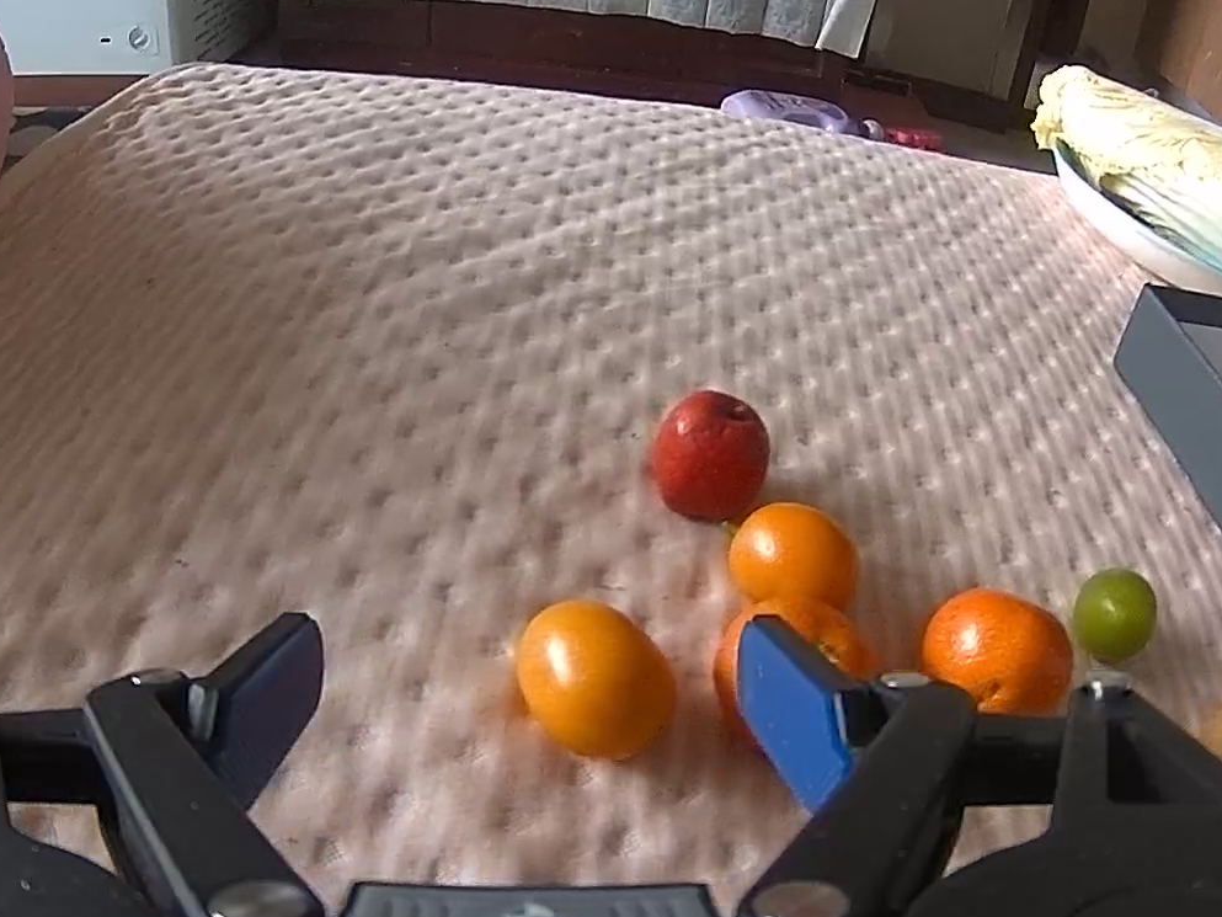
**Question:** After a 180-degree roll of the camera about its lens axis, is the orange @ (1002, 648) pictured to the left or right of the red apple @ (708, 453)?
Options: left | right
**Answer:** left

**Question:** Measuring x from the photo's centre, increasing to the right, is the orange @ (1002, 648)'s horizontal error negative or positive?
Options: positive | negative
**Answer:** positive

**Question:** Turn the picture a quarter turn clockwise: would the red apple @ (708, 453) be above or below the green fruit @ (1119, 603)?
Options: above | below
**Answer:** above

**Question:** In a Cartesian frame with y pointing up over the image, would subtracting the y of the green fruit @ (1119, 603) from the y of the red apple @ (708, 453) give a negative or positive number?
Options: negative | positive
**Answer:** positive

